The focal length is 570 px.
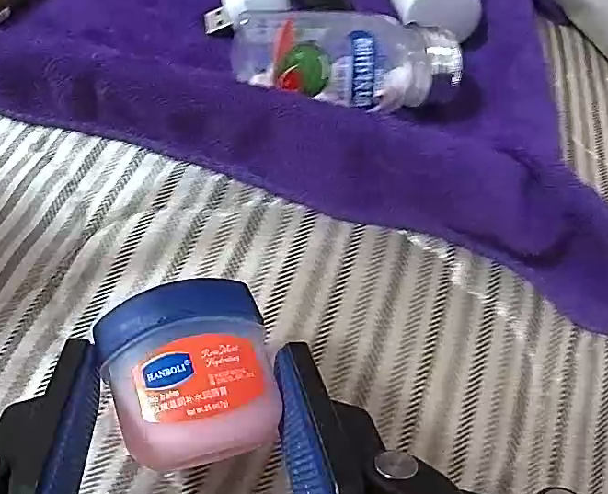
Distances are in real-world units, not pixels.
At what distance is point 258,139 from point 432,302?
0.072 m

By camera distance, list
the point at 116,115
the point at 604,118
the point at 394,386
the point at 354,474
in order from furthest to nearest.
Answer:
the point at 604,118, the point at 116,115, the point at 394,386, the point at 354,474

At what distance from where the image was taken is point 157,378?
0.105 m

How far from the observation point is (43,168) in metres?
0.179

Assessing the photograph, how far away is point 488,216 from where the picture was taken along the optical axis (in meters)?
0.160

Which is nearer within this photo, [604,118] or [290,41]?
[290,41]

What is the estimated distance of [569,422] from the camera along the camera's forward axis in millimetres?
151

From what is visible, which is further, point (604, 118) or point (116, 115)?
point (604, 118)

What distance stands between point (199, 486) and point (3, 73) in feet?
0.486

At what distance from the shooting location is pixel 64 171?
180 millimetres

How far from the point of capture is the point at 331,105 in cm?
15.6

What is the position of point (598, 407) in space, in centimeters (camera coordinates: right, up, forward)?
(9.3, -4.9, 15.4)

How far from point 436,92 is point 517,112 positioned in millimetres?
32

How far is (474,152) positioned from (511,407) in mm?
73

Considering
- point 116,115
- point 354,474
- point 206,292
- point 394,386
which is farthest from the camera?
point 116,115

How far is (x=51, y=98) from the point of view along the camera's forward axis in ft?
0.569

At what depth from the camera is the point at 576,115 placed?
0.770 ft

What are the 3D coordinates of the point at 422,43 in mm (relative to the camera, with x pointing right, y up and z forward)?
(44, 69, 187)

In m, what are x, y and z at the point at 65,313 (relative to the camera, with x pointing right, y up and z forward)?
(-0.067, -0.020, 0.150)

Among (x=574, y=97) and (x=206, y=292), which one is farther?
(x=574, y=97)

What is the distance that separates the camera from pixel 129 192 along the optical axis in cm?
17.8

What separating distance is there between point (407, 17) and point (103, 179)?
0.462ft

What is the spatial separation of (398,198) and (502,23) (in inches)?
4.31
